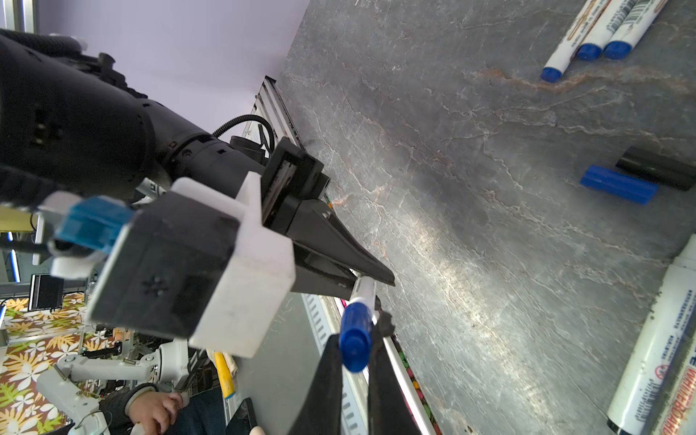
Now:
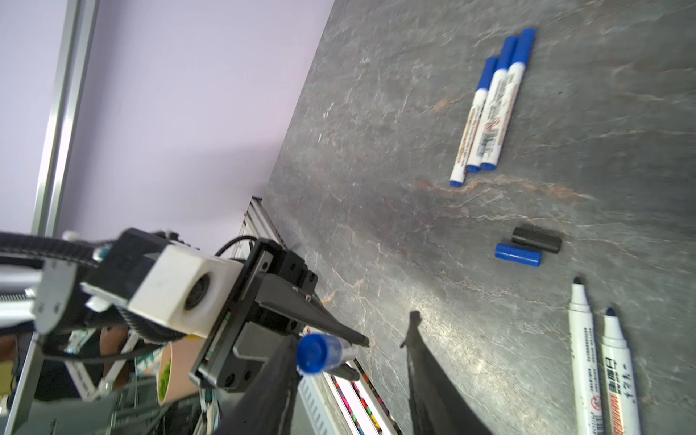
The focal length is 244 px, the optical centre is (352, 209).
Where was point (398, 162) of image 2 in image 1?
[466, 38]
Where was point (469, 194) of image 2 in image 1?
[567, 93]
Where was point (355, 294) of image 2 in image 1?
[371, 201]
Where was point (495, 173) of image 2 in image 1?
[622, 64]
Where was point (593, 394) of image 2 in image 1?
[663, 363]
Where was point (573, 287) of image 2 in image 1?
[691, 238]
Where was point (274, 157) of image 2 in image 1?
[295, 27]
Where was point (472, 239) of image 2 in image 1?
[548, 156]
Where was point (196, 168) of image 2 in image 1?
[199, 19]
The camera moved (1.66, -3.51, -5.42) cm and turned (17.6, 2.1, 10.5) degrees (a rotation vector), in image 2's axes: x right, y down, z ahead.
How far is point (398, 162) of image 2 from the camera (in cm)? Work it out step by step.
Same point in image 1: (466, 38)
Lens distortion: small, but non-square pixels can throw off triangulation
Depth ≈ 35.0 cm
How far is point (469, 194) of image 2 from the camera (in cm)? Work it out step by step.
Same point in image 1: (567, 93)
Lens distortion: small, but non-square pixels can throw off triangulation
Depth ≈ 27.1 cm
